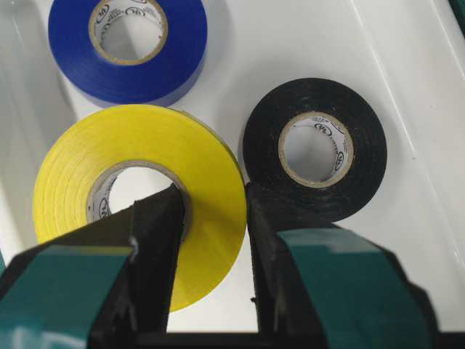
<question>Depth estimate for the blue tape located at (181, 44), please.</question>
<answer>Approx. 22 cm</answer>
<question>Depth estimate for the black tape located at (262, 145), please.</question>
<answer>Approx. 22 cm</answer>
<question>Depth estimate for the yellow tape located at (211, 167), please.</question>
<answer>Approx. 14 cm</answer>
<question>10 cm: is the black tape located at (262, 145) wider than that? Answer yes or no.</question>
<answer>No</answer>
